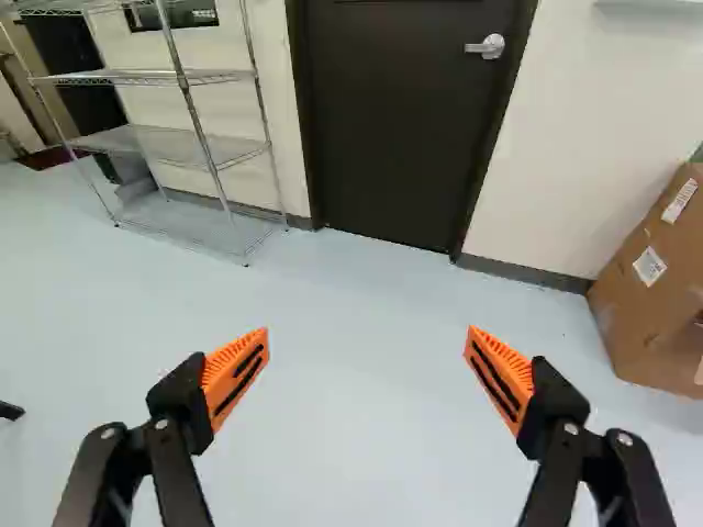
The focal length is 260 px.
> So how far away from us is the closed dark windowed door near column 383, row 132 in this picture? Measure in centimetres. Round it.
131 cm
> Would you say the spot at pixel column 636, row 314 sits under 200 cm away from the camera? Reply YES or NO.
YES
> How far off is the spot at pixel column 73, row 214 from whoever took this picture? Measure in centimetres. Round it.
190 cm
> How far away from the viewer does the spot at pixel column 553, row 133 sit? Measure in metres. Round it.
1.02 m
